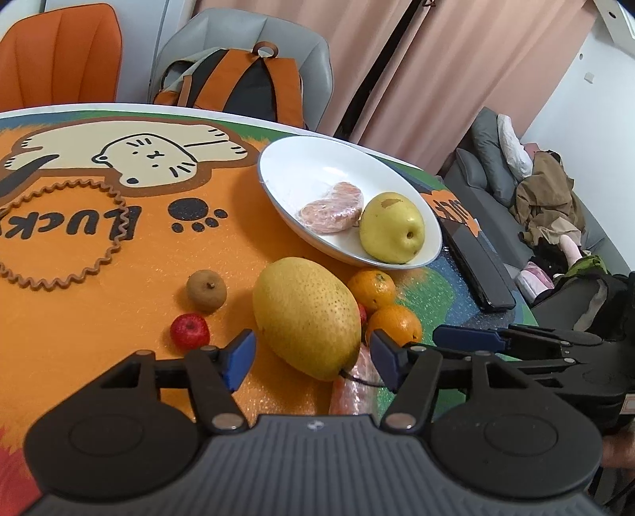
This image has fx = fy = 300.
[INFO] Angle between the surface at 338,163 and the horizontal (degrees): 40
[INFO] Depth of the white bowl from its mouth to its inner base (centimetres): 3.3
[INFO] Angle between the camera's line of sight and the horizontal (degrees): 42
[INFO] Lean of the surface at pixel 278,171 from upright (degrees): 52
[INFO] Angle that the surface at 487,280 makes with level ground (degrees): 2
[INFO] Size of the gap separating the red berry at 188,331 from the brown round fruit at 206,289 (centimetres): 1.2
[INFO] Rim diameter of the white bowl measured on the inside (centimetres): 19.7
